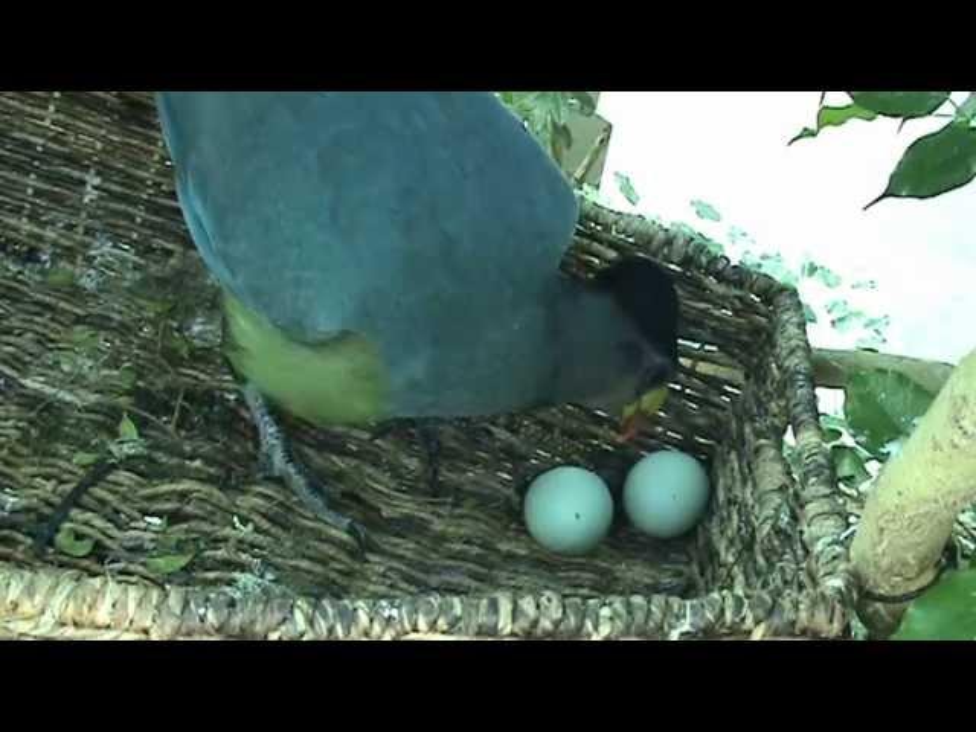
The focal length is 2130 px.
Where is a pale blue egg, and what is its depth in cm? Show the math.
Position in the image: (568, 510)
Edges: (528, 490), (609, 529)
Size in pixels = sqrt((609 - 528)^2 + (529 - 490)^2) = 90 px
Physical size: about 4.3 cm
Depth = focal length * physical size / size in pixels = 2130 * 4.3 / 90 = 101.8 cm
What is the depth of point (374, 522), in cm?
104.1
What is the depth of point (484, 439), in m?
1.070
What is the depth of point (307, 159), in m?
0.934
